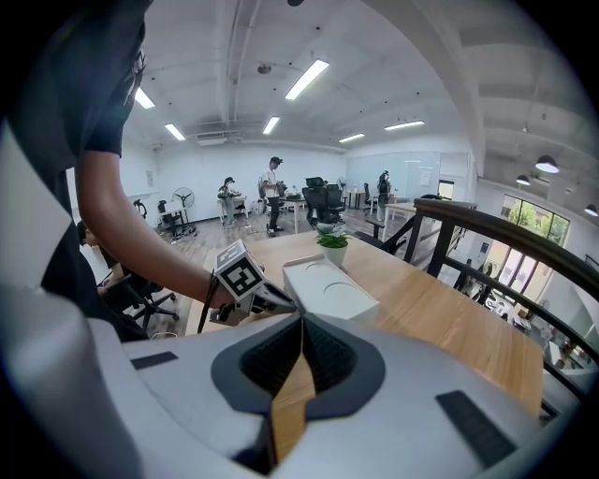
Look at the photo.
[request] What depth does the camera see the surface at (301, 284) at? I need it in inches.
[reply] Approximately 13.5 in.
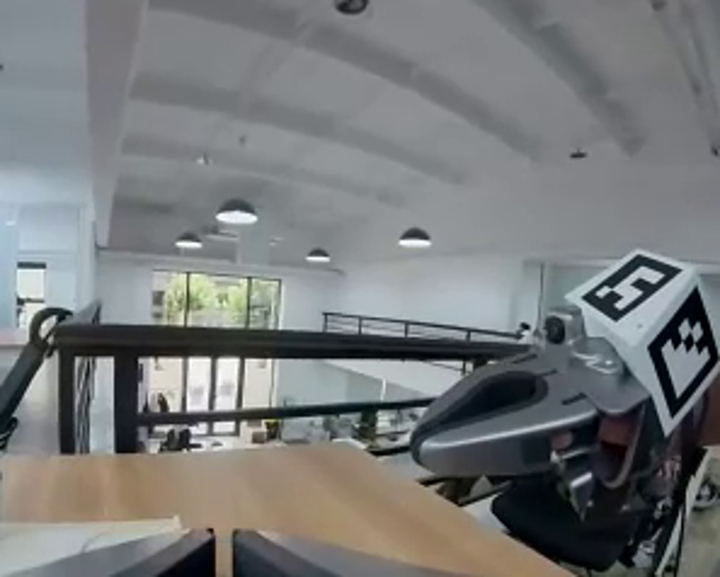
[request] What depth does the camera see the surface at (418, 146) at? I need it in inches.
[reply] Approximately 226.9 in.
